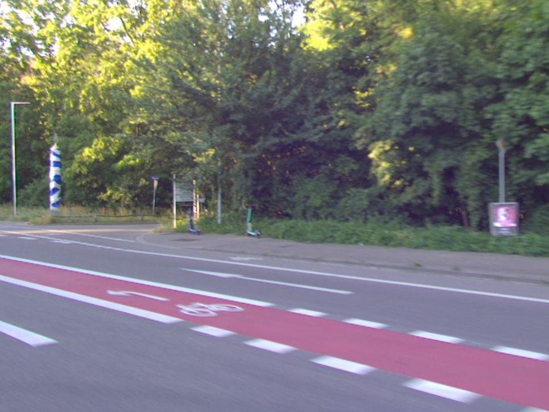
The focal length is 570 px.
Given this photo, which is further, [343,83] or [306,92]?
[306,92]

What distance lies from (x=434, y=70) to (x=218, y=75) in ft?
27.1

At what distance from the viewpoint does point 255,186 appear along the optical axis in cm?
2303

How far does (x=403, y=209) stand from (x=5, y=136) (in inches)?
1482

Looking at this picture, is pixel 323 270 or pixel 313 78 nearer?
pixel 323 270

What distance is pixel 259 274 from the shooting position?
39.7 feet

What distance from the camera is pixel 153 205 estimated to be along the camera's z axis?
41433 mm

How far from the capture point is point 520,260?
43.3 feet

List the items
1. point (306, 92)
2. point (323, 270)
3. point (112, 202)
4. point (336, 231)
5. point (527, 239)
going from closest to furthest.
point (323, 270), point (527, 239), point (336, 231), point (306, 92), point (112, 202)

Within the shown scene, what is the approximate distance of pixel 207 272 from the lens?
12.2 meters

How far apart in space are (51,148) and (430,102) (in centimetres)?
3960

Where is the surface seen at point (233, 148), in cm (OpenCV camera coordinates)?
(-167, -235, 2401)

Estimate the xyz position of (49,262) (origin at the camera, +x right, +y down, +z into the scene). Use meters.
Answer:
(-5.41, 1.30, 14.43)

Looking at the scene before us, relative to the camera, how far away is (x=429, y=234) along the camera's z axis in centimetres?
1640

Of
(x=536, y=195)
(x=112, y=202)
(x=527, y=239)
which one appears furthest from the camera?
(x=112, y=202)

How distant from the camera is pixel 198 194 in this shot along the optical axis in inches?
1111

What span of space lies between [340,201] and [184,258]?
778 centimetres

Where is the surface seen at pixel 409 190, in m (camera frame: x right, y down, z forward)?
(4.55, -0.50, 18.70)

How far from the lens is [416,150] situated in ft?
58.5

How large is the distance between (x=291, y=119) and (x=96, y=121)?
22.7m

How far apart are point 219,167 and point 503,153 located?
11.8 m

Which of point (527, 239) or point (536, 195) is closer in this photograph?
point (527, 239)

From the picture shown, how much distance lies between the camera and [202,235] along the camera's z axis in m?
24.2
